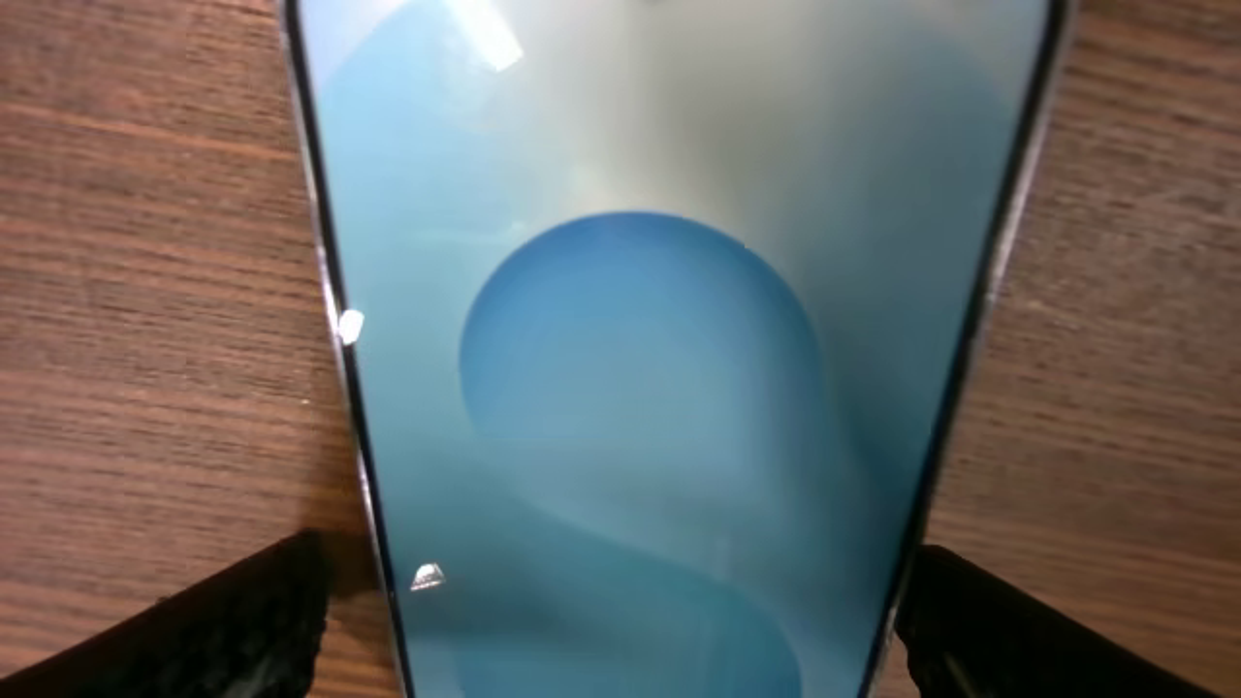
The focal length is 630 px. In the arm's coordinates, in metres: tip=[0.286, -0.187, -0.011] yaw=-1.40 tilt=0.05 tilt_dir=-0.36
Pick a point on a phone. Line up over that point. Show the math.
Phone: at (666, 196)
Going straight down, the gripper lands at: (615, 573)
Offset right in the picture ~ 0.006 m
Offset up in the picture ~ 0.057 m
Picture right, in the arm's axes = (cos(yaw), sin(yaw)) = (cos(-1.40), sin(-1.40)) = (0.170, -0.985)
Picture up, in the arm's axes = (-sin(yaw), cos(yaw)) = (0.985, 0.170)
Move = offset right * picture right + offset up * picture up = 0.006 * (0.170, -0.985) + 0.057 * (0.985, 0.170) = (0.057, 0.004) m
Goal = tip + move = (0.286, -0.187) + (0.057, 0.004) = (0.343, -0.183) m
Distance to move = sqrt(0.057**2 + 0.004**2) = 0.057 m
Lined up already (within 0.02 m)? 0.057 >= 0.02, so no
